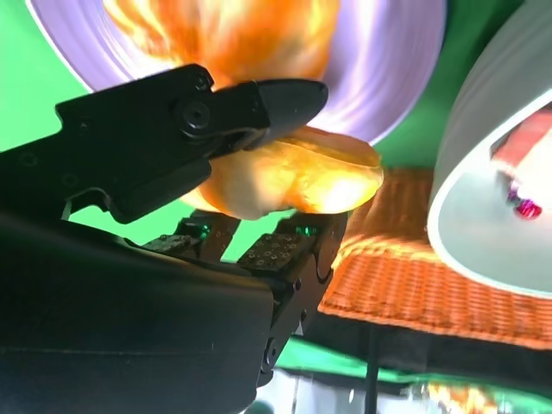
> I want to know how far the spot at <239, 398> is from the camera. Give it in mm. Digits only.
78
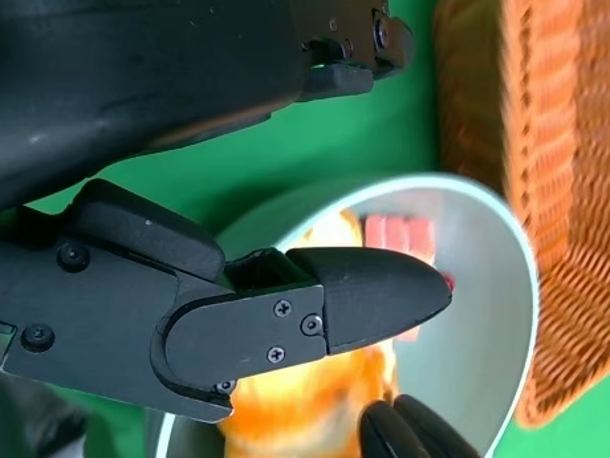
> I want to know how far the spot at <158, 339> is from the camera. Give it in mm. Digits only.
107
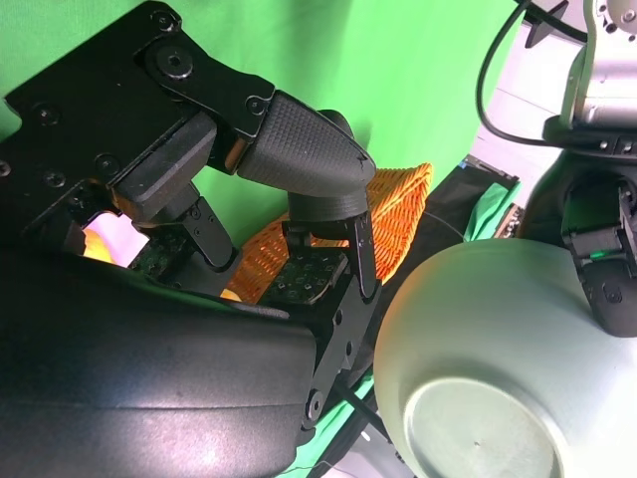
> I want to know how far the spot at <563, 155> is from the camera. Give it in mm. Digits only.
241
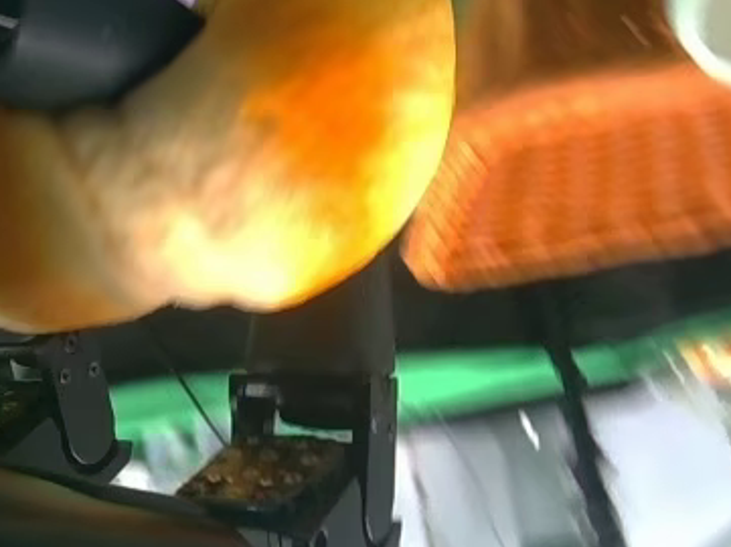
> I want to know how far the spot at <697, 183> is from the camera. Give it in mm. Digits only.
396
